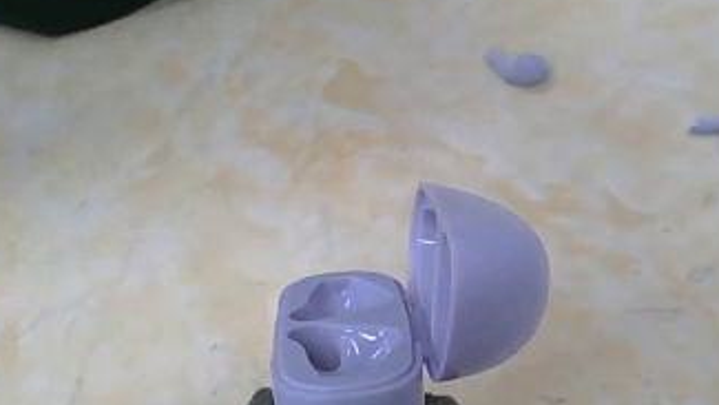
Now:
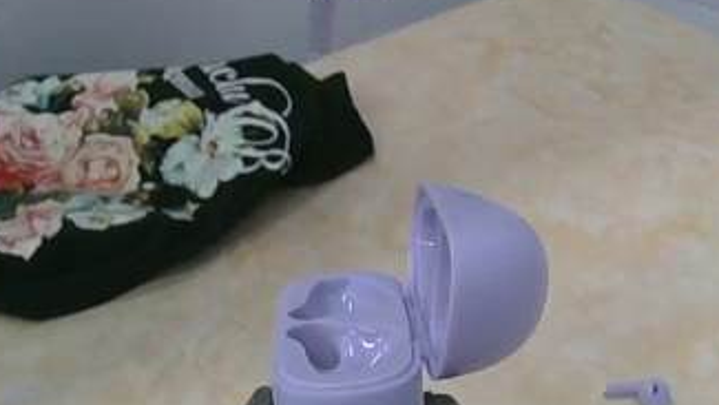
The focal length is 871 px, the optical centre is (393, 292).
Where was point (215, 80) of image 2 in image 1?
out of view
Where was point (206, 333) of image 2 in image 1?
[238, 51]
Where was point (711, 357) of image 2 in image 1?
out of view
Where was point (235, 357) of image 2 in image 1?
[270, 79]
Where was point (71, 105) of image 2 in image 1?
out of view
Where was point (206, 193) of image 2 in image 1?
out of view
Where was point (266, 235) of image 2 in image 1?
out of view
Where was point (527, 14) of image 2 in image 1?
out of view
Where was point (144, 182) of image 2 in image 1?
out of view
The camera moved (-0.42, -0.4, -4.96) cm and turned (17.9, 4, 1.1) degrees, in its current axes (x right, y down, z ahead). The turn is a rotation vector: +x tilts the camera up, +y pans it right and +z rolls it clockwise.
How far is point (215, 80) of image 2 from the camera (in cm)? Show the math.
Same point in image 1: out of view, so can't triangulate
Depth ≈ 61.4 cm
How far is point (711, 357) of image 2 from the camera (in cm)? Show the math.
Same point in image 1: out of view, so can't triangulate
Depth ≈ 45.8 cm
